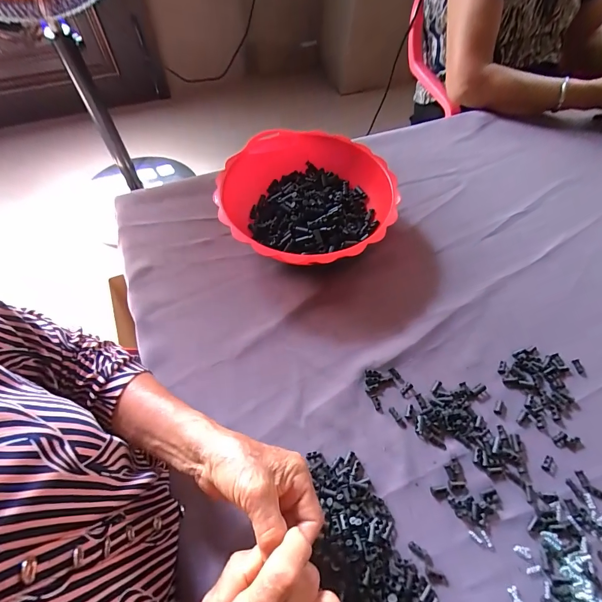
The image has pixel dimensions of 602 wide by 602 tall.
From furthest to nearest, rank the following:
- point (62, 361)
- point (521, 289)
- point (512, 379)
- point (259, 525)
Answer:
point (521, 289), point (512, 379), point (62, 361), point (259, 525)

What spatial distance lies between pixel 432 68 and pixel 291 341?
739 millimetres

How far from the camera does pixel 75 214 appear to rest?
1.57m

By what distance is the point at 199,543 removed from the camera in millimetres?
337

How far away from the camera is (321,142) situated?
527 millimetres

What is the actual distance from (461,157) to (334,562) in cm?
61.7

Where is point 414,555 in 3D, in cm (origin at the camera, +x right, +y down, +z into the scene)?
(10.7, 24.0, 33.3)

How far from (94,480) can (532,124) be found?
2.849ft

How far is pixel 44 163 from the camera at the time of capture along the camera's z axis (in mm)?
1467

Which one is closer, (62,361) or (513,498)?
(62,361)

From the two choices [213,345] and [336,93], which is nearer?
[213,345]

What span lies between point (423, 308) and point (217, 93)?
1498mm

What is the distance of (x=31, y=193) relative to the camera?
148.7 centimetres

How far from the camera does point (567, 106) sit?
0.65 meters

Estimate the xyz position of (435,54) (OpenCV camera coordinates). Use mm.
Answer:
(294, -541, 776)

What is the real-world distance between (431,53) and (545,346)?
691 millimetres

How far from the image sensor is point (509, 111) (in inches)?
26.68

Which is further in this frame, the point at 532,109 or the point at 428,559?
the point at 532,109

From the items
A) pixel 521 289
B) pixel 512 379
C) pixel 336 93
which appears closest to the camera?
pixel 512 379

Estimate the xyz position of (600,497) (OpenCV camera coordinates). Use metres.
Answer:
(0.305, 0.199, 0.360)

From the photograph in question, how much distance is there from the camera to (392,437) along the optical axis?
38.6 centimetres

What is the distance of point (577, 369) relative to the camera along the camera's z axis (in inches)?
16.87

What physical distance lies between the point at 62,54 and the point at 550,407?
5.194 ft
